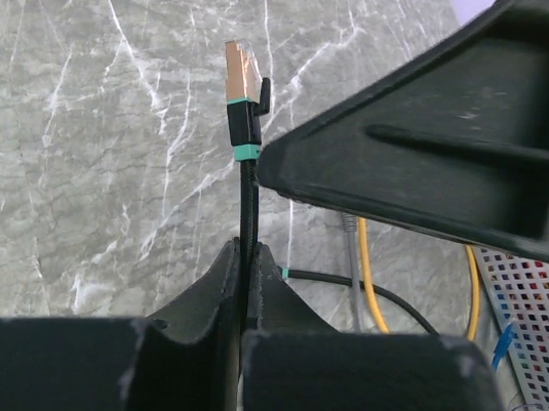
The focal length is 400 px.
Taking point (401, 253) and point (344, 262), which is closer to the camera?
point (344, 262)

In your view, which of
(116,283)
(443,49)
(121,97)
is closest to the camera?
(443,49)

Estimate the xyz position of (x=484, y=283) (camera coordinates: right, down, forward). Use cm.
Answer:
(23.1, 8.6, 44.3)

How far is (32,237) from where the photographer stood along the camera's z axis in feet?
0.724

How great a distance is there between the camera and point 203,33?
328mm

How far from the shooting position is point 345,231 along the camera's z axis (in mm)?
357

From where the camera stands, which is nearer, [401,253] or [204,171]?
[204,171]

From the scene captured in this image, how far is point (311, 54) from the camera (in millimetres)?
396

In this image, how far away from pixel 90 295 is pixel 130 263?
0.096 ft

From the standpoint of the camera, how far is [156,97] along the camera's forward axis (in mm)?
288

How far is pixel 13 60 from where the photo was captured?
0.787 ft

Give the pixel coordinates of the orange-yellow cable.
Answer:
(370, 284)

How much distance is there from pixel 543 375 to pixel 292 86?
376 mm

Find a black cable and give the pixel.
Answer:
(245,202)

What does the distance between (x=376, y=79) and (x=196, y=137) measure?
0.244m

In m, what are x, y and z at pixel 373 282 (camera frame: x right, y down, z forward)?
(0.087, 0.068, 0.359)

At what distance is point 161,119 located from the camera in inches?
11.24

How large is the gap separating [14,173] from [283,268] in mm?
187

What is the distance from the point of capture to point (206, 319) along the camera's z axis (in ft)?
0.259
